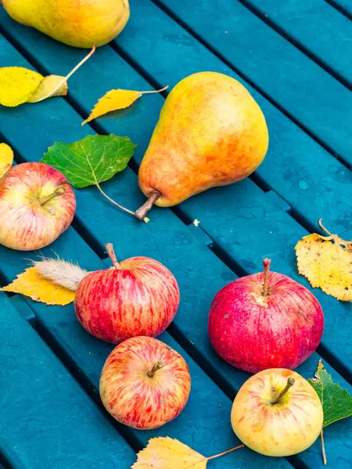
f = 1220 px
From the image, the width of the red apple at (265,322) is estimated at 7.1 cm.
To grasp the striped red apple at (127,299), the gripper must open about 6.5 cm.
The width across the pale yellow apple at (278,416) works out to 5.3 cm.
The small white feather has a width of 1.6 cm.
